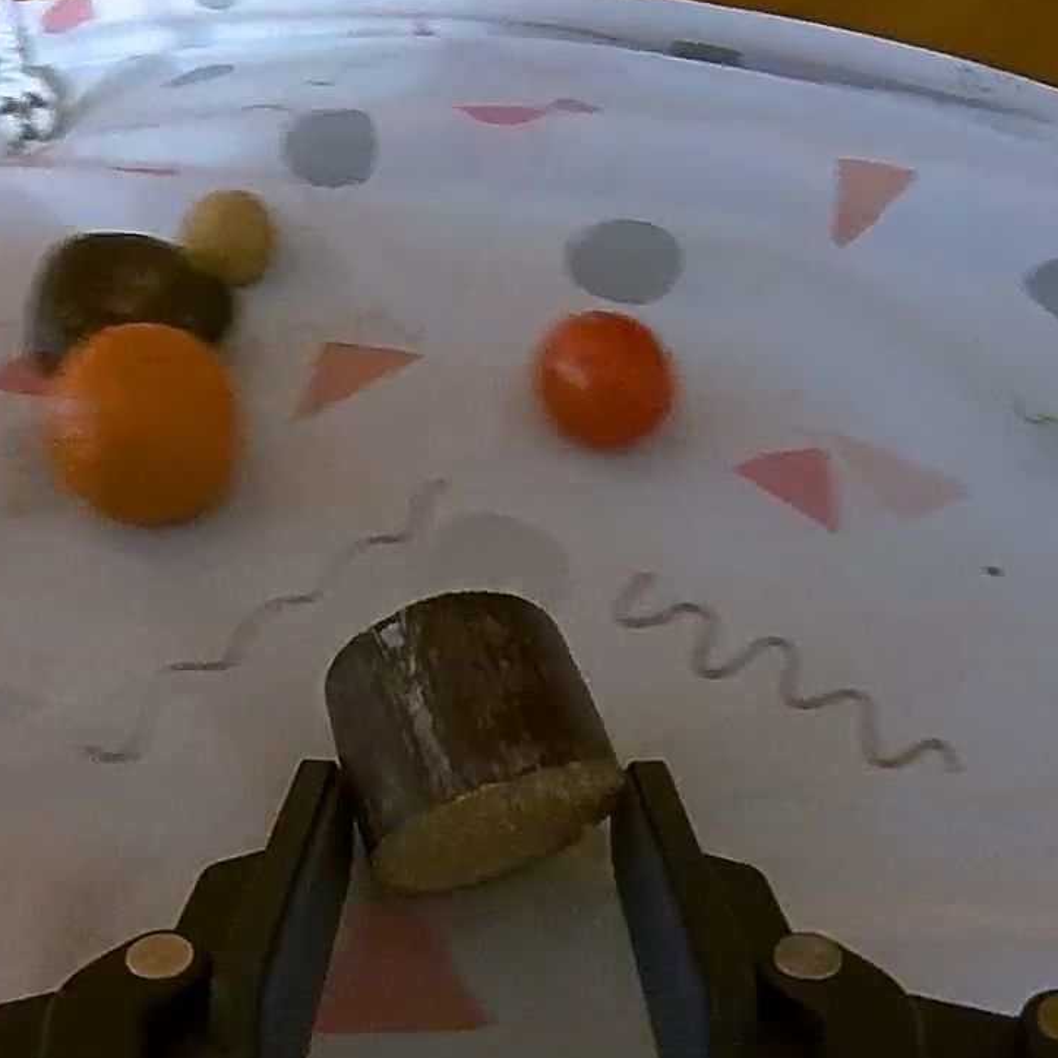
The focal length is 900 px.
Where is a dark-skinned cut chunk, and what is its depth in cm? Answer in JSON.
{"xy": [471, 738], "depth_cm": 10.4}
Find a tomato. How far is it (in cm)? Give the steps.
Pixel: (602, 376)
Endpoints: (530, 381), (676, 381)
Span in pixels = 676 - 530 = 146 px
Actual span ≈ 3.0 cm
Depth = focal length · actual span / span in pixels = 900 · 3.0 / 146 = 18.5 cm
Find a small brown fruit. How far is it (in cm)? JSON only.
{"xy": [229, 234], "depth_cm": 22.0}
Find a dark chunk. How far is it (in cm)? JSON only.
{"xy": [126, 286], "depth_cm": 19.1}
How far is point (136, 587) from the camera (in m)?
0.162
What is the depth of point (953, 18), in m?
0.307
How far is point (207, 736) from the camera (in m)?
0.141
